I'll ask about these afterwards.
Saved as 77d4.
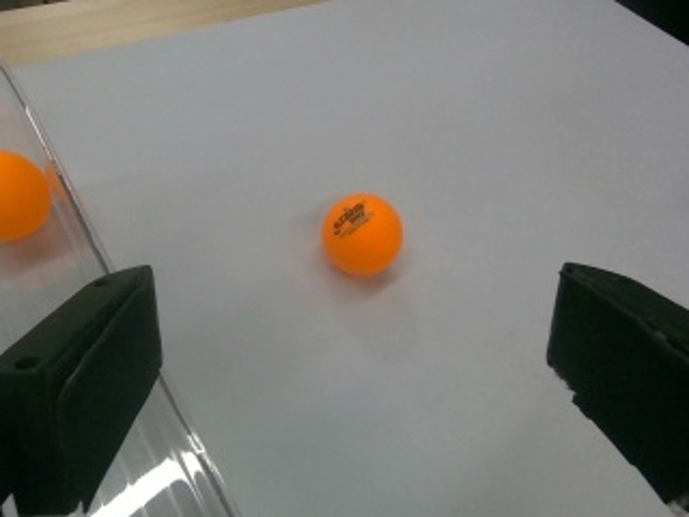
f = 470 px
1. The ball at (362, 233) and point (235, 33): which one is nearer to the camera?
The ball at (362, 233).
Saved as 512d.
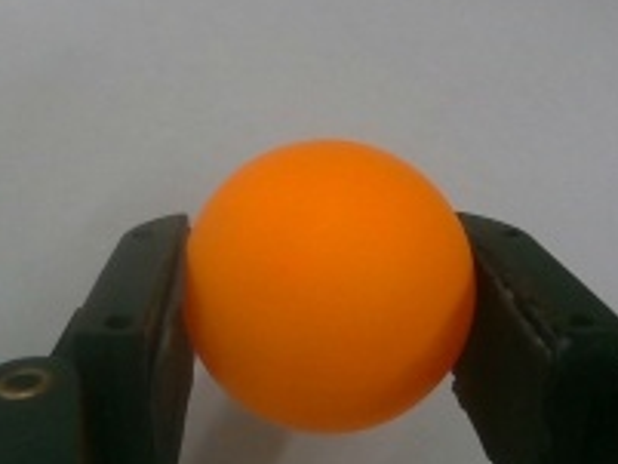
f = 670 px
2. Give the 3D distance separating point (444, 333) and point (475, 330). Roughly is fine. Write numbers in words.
One centimetre.
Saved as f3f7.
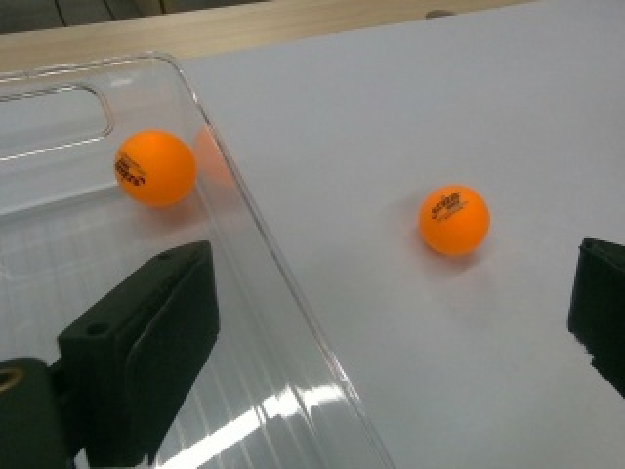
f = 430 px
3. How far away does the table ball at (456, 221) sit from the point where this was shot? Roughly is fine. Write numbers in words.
Twenty-two centimetres.
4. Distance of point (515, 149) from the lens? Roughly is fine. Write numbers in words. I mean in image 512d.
Eighteen centimetres.
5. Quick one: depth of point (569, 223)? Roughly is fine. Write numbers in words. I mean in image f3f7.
Twenty-seven centimetres.
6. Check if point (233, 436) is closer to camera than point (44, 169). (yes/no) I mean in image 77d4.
Yes.
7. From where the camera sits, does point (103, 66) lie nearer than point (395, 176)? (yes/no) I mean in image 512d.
No.
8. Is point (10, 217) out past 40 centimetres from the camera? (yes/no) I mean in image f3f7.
No.
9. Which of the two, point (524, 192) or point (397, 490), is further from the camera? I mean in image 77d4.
Point (524, 192).
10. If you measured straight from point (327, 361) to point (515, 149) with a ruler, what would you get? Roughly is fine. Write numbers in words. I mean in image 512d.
Thirteen centimetres.
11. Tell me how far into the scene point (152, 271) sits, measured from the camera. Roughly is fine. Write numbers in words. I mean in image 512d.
Eight centimetres.
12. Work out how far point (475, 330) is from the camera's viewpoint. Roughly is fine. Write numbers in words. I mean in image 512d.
Nine centimetres.
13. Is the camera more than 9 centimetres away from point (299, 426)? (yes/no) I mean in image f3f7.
Yes.
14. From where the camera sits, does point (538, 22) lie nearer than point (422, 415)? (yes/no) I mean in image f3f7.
No.
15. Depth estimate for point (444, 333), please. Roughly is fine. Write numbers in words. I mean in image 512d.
Eight centimetres.
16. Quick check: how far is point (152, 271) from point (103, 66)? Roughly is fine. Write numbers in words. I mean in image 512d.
Eleven centimetres.
